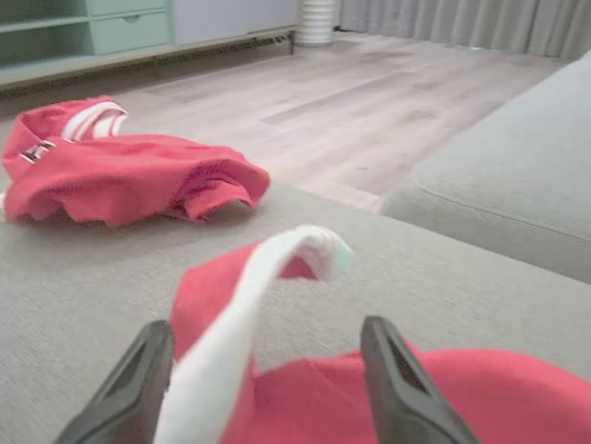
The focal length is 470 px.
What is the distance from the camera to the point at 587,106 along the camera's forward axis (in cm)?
79.1

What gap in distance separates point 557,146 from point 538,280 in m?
0.350

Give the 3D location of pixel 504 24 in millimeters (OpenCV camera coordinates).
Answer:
(1407, -1317, 3484)

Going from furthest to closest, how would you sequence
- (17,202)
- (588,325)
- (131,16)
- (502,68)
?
(502,68)
(131,16)
(17,202)
(588,325)

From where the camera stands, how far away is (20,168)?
13.97 inches

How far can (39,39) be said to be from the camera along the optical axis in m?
2.102

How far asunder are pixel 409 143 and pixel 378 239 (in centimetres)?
144.4

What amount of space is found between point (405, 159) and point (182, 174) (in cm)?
134.2

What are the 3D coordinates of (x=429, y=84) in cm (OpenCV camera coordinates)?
(67.2, -68.2, 255.3)

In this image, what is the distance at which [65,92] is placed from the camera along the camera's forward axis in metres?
2.242

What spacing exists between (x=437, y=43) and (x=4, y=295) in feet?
12.870

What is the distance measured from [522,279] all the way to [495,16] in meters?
3.671

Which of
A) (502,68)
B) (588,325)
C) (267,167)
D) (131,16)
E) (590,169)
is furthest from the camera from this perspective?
(502,68)

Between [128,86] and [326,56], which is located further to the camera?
[326,56]

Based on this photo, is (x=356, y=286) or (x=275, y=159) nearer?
(x=356, y=286)

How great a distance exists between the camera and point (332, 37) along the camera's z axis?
3849 mm

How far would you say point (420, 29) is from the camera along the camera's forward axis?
3.814 meters

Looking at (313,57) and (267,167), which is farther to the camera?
(313,57)

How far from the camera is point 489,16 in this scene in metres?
3.524

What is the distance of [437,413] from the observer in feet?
0.253

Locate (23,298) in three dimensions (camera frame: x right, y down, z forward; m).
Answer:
(-0.178, 0.049, 0.290)

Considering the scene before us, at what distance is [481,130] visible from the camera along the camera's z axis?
2.326 ft

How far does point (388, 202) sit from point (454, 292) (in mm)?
320
